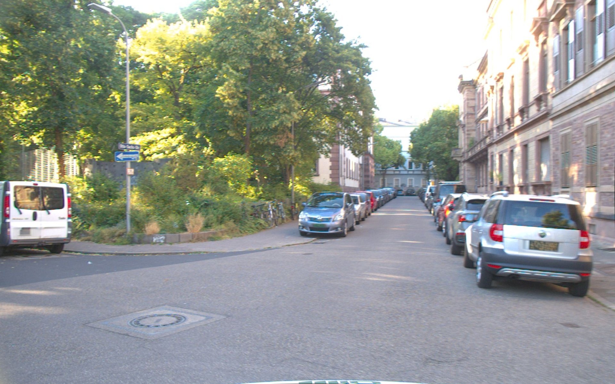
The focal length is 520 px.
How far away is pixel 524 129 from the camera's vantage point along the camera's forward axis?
26661mm

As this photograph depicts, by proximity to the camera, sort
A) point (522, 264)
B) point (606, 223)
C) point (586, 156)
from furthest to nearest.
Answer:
point (586, 156)
point (606, 223)
point (522, 264)

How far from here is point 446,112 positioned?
68905 millimetres

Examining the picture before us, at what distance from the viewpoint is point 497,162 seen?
113 feet

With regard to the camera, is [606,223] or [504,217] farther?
[606,223]

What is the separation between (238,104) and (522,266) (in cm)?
2097

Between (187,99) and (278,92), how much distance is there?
22.6 meters

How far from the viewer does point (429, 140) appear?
69948mm

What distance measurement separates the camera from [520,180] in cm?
3151

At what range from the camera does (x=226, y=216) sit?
62.5 ft

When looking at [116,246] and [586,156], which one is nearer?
[116,246]

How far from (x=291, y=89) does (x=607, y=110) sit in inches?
684

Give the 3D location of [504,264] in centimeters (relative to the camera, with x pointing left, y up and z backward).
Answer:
(-318, -119, -855)

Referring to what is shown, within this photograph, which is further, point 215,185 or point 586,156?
point 215,185

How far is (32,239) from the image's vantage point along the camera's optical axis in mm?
13855

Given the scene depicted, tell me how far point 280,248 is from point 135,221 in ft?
15.6

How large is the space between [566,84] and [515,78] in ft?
29.5

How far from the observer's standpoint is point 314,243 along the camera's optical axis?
18.0 m

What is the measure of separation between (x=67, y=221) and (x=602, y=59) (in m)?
16.8

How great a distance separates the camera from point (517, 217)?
337 inches

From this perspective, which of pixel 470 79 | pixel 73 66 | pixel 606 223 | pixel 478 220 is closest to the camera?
pixel 478 220

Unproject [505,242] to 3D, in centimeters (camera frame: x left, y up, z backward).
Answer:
(-322, -86, -863)

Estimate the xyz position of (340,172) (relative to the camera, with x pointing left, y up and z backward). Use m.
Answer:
(-2.95, 1.69, -54.84)
